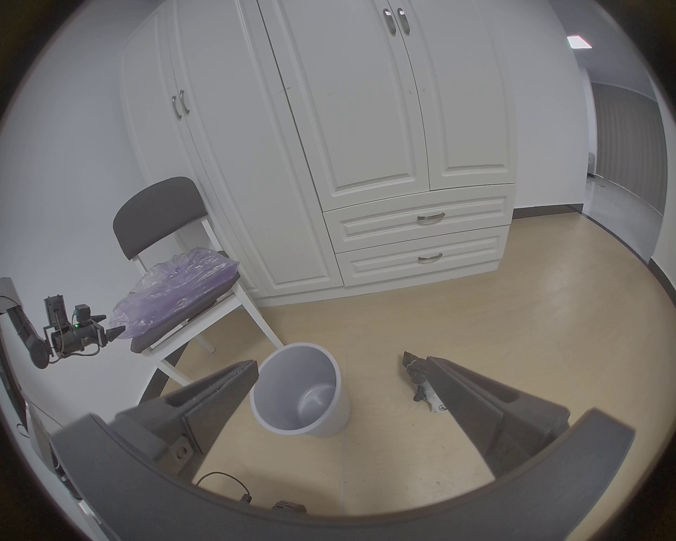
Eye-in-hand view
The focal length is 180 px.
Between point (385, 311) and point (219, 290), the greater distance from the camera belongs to point (385, 311).
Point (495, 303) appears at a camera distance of 24.7 inches.
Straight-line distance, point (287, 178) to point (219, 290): 16.9 inches.
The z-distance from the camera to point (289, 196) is 24.7 inches.
